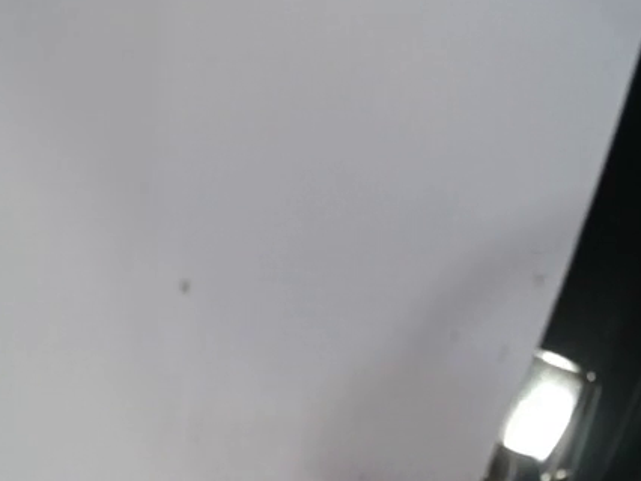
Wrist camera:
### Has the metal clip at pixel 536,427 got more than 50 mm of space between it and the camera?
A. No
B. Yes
B

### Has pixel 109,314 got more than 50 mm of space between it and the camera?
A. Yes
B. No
A

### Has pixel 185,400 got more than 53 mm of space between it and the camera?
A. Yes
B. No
A

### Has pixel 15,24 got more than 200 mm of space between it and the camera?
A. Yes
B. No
B

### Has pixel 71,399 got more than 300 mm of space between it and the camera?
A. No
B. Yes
A

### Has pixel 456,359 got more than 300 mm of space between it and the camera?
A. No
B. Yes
A

